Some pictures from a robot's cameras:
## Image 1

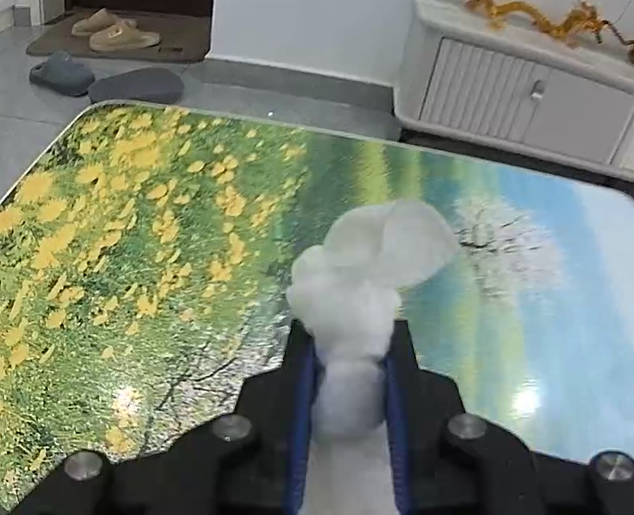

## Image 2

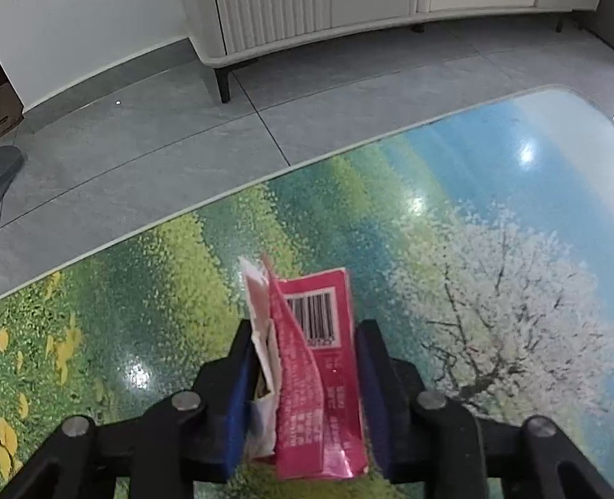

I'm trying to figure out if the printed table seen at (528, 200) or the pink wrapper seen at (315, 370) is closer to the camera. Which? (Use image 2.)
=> pink wrapper
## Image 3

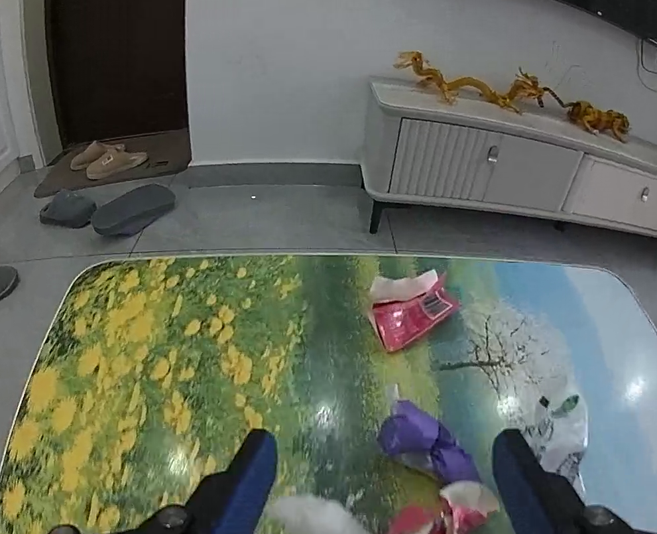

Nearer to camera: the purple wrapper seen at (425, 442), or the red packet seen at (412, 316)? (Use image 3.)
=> purple wrapper
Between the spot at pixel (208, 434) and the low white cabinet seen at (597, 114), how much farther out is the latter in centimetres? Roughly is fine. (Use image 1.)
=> 103
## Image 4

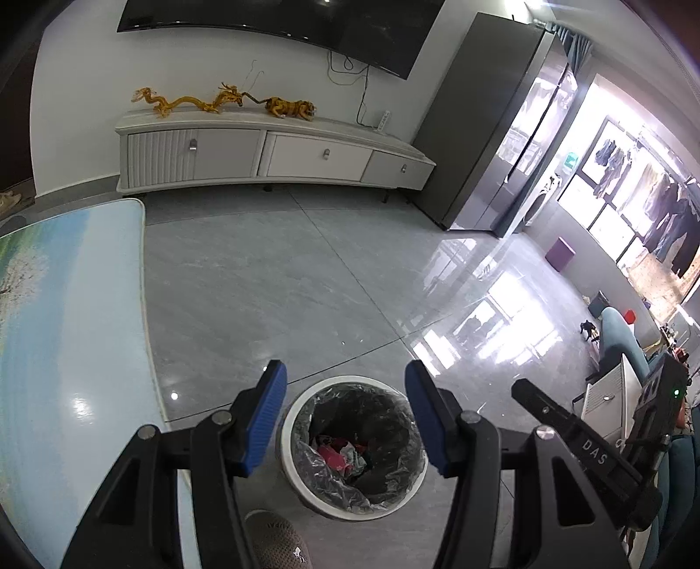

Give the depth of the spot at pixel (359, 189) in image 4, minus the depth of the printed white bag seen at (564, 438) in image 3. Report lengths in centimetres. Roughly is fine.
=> 157
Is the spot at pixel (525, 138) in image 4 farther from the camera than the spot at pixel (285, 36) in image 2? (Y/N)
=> Y.
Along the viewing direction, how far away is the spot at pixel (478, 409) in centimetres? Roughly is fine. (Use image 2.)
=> 12
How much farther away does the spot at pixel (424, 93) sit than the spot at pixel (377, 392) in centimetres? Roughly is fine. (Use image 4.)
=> 99
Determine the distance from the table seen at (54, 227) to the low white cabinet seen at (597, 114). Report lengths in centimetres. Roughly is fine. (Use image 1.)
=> 127
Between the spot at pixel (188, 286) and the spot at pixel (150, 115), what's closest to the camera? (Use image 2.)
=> spot at pixel (188, 286)
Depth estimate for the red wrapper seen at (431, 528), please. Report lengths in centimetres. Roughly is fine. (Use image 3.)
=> 16
